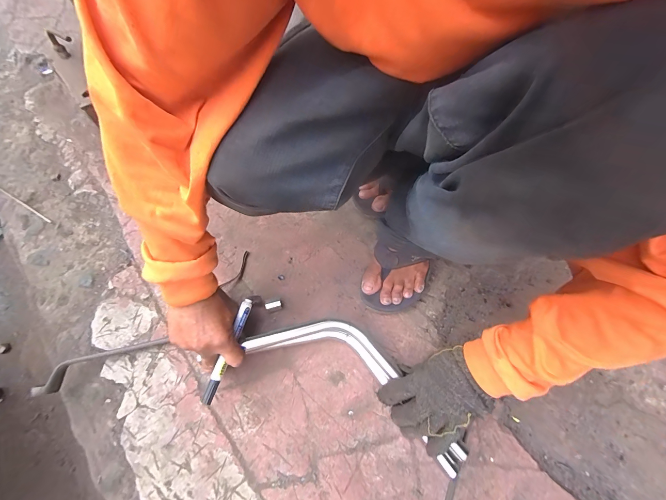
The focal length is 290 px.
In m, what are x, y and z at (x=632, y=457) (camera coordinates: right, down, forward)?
(0.438, 0.303, 0.423)

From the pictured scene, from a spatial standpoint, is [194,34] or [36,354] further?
[36,354]

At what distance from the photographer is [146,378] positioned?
0.43 meters

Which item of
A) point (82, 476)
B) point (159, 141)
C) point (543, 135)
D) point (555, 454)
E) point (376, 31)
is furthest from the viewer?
point (82, 476)

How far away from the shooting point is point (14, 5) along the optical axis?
2.744 ft

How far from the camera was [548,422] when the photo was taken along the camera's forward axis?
44.2 cm

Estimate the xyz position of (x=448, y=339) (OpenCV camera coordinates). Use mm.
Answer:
(195, 152, 490)

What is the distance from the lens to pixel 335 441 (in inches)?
15.98

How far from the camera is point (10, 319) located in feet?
1.97

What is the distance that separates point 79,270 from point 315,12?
22.55 inches

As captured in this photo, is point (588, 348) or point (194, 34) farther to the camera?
point (588, 348)

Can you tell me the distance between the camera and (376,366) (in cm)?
44.0

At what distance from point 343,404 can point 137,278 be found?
40.3 centimetres

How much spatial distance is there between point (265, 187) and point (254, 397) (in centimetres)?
32.2

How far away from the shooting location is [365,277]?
0.50 m

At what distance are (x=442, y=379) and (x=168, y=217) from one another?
0.37 meters

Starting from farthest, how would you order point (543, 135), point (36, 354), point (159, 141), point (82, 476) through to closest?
1. point (36, 354)
2. point (82, 476)
3. point (159, 141)
4. point (543, 135)

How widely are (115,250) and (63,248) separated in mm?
93

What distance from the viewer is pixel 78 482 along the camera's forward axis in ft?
1.58

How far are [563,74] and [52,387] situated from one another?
637 mm

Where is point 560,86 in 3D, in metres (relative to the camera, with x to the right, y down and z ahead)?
(0.101, -0.072, 0.128)

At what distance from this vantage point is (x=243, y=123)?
0.864 feet
